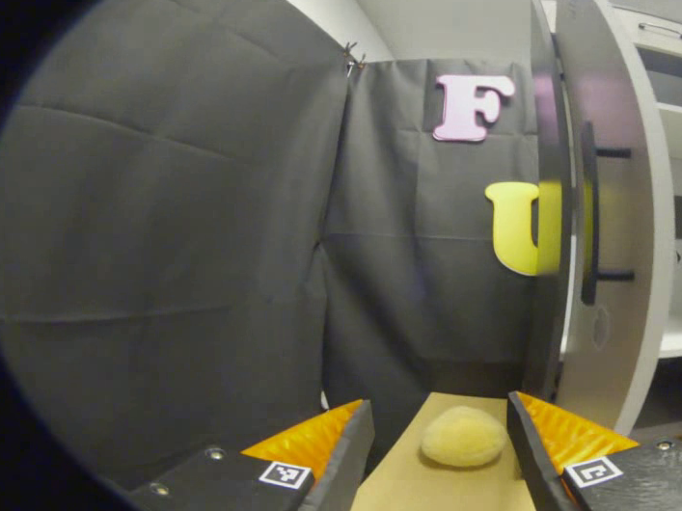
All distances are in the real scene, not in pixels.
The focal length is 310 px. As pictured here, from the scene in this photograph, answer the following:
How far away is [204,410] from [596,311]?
0.78 metres

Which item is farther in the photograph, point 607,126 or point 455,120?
point 455,120

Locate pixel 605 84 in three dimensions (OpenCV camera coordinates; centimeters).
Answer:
(20.5, -17.0, 14.7)

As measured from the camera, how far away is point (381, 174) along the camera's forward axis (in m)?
0.94

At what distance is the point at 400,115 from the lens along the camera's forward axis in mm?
957

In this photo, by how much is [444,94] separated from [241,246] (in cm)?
86.3

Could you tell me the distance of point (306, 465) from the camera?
89 mm

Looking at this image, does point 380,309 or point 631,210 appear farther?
point 380,309

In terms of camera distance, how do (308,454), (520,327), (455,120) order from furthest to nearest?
(455,120), (520,327), (308,454)

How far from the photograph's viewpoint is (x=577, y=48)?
0.20 metres

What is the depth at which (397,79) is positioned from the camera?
99.3cm

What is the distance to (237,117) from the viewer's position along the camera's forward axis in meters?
0.69

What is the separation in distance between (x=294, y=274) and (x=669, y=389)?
1.06 meters

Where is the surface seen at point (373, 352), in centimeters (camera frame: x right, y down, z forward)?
(9.0, 35.0, 94.0)

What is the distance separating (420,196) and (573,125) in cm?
59.4

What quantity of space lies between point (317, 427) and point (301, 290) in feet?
2.61

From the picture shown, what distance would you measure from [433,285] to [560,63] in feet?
2.35

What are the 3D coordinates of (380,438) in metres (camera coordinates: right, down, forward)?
(0.088, 0.785, 0.981)

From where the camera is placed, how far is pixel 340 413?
136mm

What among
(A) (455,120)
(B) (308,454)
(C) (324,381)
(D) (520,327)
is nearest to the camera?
(B) (308,454)

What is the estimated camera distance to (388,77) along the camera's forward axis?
1.01 meters

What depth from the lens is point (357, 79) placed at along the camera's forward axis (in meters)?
1.06
